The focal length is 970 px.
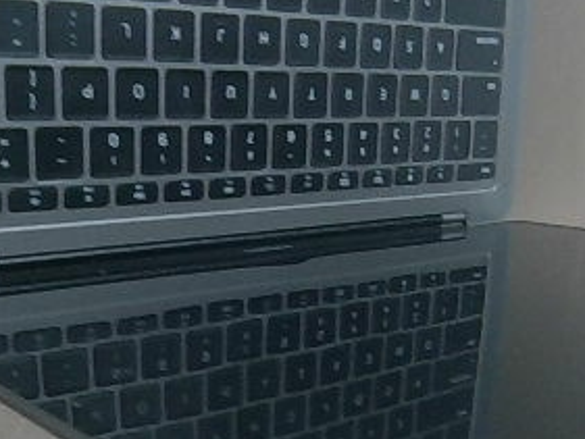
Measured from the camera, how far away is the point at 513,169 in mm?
457

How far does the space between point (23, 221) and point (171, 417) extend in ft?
0.462

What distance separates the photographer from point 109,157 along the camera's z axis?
315 mm

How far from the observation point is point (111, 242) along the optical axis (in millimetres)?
318

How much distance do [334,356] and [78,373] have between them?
58mm

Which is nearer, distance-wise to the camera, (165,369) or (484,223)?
(165,369)

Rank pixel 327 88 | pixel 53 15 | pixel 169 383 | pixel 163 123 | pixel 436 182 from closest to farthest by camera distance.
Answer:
pixel 169 383 < pixel 53 15 < pixel 163 123 < pixel 327 88 < pixel 436 182

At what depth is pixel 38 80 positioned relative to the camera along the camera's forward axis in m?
0.296

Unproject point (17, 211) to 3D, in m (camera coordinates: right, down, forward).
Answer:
(-0.085, -0.003, 0.295)

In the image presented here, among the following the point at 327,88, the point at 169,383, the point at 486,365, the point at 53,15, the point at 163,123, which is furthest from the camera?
the point at 327,88

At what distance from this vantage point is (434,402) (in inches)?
7.40

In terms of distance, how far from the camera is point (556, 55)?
0.482m

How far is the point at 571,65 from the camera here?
49.0 cm

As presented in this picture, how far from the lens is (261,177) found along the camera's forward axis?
1.171 ft

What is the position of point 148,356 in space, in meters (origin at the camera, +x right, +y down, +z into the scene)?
(-0.032, 0.031, 0.215)

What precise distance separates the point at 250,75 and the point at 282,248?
64mm

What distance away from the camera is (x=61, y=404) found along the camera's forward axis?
0.181m

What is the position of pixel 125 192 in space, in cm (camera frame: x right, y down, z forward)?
(-5.5, -0.9, 32.0)

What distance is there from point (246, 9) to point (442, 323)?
5.74 inches

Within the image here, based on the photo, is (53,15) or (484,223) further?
(484,223)

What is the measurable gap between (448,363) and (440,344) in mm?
17

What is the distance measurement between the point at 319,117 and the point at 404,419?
210mm
